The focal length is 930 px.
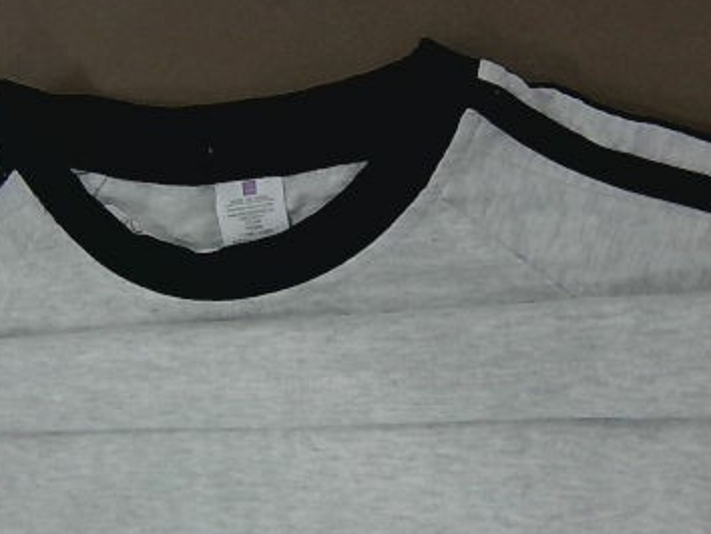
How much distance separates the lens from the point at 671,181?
0.985ft

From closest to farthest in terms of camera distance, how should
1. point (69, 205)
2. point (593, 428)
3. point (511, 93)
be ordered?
point (511, 93) → point (593, 428) → point (69, 205)

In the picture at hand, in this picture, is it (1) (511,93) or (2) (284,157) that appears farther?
(2) (284,157)

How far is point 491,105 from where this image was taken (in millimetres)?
307

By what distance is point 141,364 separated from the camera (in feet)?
1.16

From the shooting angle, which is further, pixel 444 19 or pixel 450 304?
pixel 450 304

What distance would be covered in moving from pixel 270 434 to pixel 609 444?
0.405 feet

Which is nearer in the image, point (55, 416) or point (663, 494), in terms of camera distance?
point (663, 494)

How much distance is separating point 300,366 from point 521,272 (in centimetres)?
8.7

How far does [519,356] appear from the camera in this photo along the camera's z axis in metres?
0.32

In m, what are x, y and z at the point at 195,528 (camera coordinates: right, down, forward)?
(-0.063, 0.103, 0.367)

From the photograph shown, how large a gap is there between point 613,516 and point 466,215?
117 millimetres

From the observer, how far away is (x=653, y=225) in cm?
30.7

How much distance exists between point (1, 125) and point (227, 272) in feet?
0.34

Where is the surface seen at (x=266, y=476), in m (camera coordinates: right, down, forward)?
(-0.034, 0.080, 0.359)

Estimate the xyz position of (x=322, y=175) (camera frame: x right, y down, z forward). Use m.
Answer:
(-0.012, -0.032, 0.328)

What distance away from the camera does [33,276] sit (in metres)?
0.36

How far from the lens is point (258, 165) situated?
33.2cm

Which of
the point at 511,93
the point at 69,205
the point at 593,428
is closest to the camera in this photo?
the point at 511,93

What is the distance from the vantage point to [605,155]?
30.2 centimetres

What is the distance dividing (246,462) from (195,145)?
0.12 m

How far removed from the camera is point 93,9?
0.33 m

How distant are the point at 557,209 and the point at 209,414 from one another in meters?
0.15
